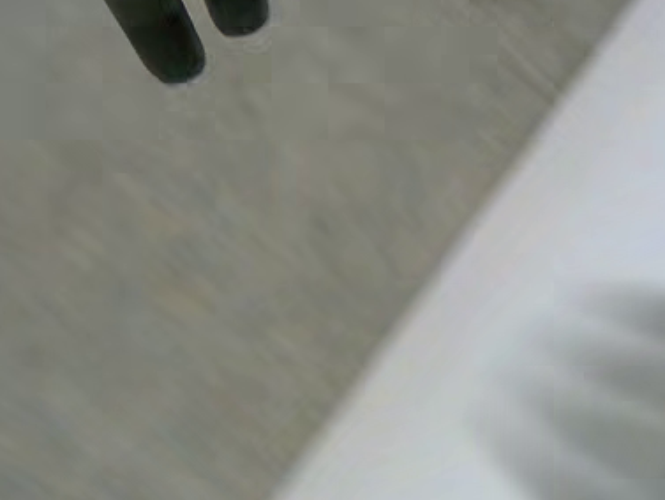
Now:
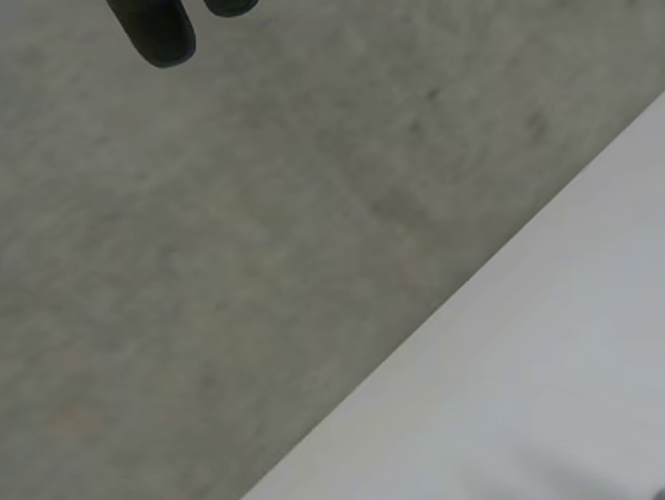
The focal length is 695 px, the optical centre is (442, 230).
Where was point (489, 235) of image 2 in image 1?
[606, 4]
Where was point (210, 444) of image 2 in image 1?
[338, 293]
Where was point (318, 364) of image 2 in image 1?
[438, 186]
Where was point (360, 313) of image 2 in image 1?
[474, 120]
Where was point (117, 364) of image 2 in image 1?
[216, 220]
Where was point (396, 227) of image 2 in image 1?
[495, 11]
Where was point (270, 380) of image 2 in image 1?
[389, 212]
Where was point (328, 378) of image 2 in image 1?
[453, 200]
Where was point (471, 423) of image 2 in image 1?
[662, 169]
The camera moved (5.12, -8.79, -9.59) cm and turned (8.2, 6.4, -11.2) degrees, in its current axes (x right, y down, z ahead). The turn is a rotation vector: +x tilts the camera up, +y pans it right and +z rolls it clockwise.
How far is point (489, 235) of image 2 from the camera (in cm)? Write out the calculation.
Same point in image 1: (606, 4)
Lens distortion: small
Corrected for the turn = (606, 4) rotated by (-8.2, -6.4, 11.2) degrees = (551, 139)
Shift in y = 139 - 235 = -96 px
Pixels from centre = 139 - 230 = -91 px
Depth = (focal length · move down - pixels from centre · move ahead) / shift = (695 · (-8.79) - (-91) · (-9.59)) / (-96) = (-6109.05 - 872.69) / (-96) = -6981.74 / (-96) = 72.7 cm
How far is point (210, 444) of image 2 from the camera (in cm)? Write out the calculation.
Same point in image 1: (338, 293)
Lens distortion: small
Corrected for the turn = (338, 293) rotated by (-8.2, -6.4, 11.2) degrees = (233, 367)
Shift in y = 367 - 444 = -77 px
Pixels from centre = 367 - 230 = 137 px
Depth = (focal length · move down - pixels from centre · move ahead) / shift = (695 · (-8.79) - 137 · (-9.59)) / (-77) = (-6109.05 - (-1313.83)) / (-77) = -4795.22 / (-77) = 62.3 cm
